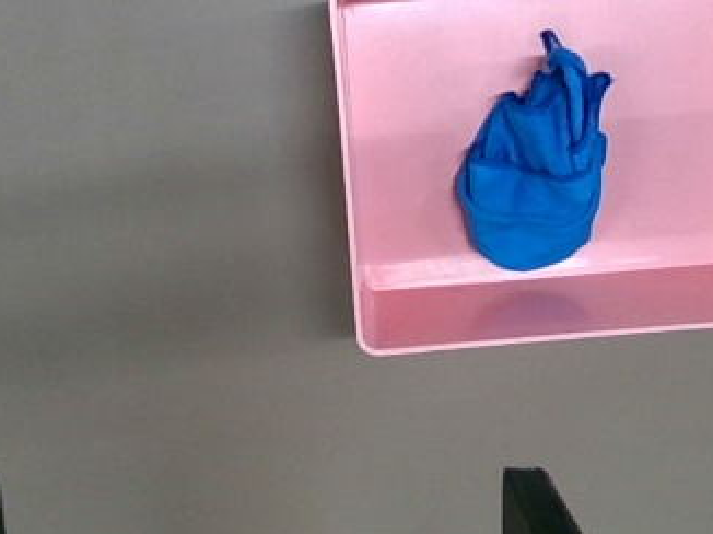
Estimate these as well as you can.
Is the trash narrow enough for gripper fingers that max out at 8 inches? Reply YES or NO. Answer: YES
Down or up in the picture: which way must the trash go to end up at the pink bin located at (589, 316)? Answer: Down
